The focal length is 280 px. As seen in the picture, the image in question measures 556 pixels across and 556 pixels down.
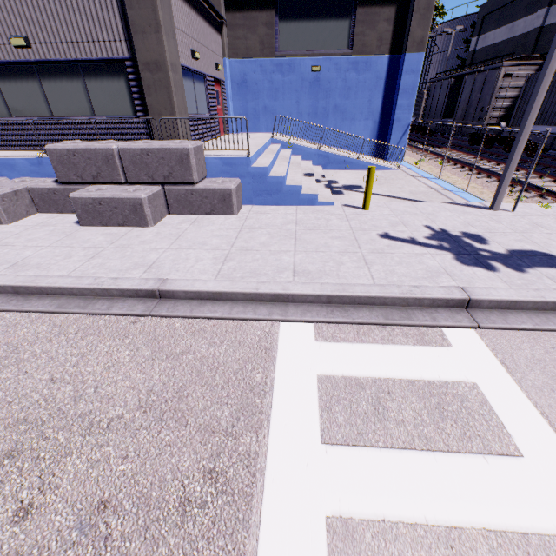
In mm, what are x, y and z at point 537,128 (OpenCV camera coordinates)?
(13402, -7745, 14367)

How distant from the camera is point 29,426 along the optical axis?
114 inches

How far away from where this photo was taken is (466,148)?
20.2 meters

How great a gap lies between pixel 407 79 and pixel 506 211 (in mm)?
10612

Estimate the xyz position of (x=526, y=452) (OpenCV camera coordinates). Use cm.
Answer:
(236, 165, 263)

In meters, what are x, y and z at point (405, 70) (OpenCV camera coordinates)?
(6.51, -10.60, 14.23)

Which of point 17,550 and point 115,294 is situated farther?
point 115,294

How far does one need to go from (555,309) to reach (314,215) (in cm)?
532

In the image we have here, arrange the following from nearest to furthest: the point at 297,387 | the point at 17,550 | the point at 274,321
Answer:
the point at 17,550, the point at 297,387, the point at 274,321

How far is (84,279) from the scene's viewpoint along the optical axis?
16.1 feet

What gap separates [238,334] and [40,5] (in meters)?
11.2

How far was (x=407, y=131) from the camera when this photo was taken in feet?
51.2

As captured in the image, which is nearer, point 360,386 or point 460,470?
point 460,470

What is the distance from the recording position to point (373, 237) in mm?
6410

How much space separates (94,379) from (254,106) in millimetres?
16727

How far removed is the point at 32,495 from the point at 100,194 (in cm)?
638

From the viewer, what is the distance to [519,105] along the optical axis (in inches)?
619

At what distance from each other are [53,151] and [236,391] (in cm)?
823

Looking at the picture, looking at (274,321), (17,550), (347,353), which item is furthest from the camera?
(274,321)

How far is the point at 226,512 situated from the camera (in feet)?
7.43

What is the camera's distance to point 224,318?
4336mm

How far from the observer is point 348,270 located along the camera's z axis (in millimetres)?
5105

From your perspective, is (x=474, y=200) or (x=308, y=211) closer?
(x=308, y=211)
